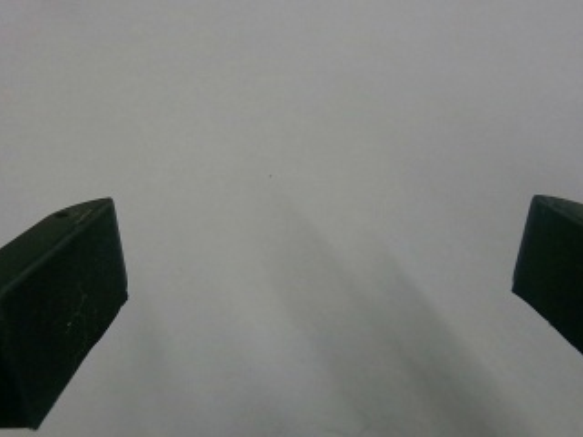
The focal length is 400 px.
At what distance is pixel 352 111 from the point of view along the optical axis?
179 millimetres

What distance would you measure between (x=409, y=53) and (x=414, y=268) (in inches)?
4.29

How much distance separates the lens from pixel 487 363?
128 mm

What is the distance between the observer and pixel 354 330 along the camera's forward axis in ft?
0.453

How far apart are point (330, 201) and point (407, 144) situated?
0.136 feet

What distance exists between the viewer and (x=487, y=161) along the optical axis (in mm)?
159

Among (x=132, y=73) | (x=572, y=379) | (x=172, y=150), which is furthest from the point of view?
(x=132, y=73)

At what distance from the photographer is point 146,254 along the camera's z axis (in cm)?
16.1

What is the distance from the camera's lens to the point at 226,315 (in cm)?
14.6

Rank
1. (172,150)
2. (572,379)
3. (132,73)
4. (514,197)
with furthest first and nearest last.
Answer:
(132,73) > (172,150) > (514,197) > (572,379)

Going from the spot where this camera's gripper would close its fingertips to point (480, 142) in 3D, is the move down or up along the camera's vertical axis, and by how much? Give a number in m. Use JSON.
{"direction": "up", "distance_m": 0.038}

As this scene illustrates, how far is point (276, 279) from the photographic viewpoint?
15.0 cm

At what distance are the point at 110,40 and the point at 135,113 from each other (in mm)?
61

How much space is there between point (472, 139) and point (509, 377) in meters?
0.093

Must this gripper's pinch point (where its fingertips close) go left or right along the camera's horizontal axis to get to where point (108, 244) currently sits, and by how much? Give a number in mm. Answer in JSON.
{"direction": "left", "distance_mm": 47}

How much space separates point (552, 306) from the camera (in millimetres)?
81

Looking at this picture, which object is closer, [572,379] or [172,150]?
[572,379]

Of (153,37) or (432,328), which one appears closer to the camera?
(432,328)

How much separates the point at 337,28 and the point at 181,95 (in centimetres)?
8.8

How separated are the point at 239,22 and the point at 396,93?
98 millimetres

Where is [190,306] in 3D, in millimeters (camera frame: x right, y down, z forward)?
(-38, 33, 149)

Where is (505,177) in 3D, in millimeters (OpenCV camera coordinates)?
(84, -16, 155)

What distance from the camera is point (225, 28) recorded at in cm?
21.5

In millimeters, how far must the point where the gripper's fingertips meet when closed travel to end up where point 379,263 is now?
44

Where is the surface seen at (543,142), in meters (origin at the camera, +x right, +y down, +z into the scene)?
(0.102, -0.031, 0.160)

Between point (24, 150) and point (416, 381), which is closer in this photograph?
point (416, 381)

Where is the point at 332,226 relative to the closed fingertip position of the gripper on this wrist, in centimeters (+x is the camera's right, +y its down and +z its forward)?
(0.7, -0.3, 4.4)
